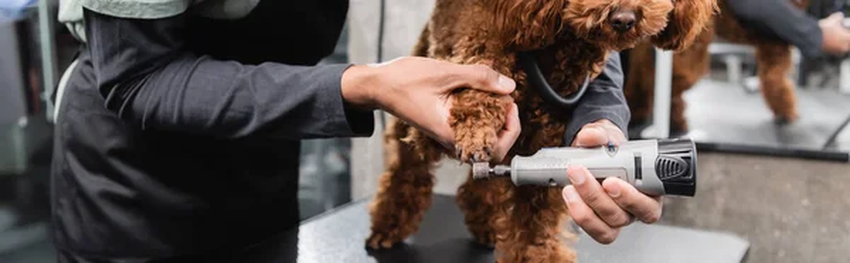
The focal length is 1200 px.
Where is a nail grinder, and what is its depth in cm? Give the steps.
Pixel: (608, 161)
Endpoints: (472, 167), (696, 164)
Size in pixels = √((696 − 472)² + (167 − 164)²) = 224 px
Real size ≈ 20.5 cm
Distance from the camera = focal length × real size / size in pixels = 1200 × 20.5 / 224 = 109.8 cm
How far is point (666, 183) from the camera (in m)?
1.097
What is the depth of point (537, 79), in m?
1.197
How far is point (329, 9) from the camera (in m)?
1.440
